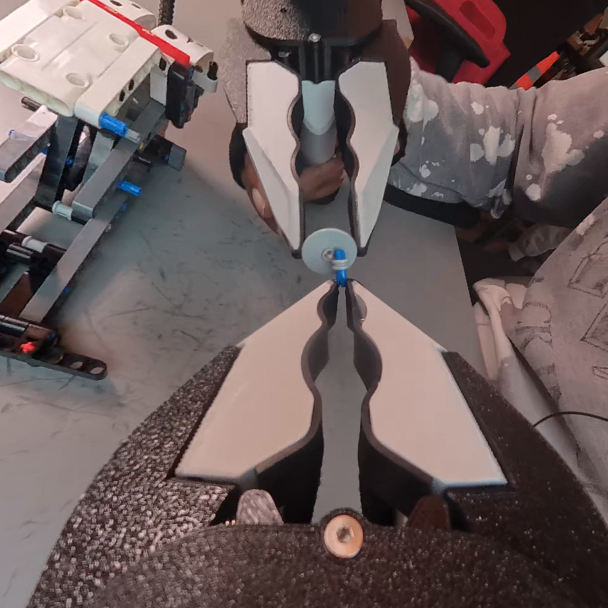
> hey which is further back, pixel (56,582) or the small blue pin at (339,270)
the small blue pin at (339,270)
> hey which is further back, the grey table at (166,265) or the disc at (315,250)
the grey table
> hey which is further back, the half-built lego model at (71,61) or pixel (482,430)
the half-built lego model at (71,61)
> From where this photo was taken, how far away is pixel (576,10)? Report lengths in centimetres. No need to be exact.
Its depth is about 76 centimetres.
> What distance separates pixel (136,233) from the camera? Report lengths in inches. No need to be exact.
Somewhere near 8 inches.
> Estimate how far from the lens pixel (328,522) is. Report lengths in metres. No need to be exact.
Its depth is about 0.05 metres.
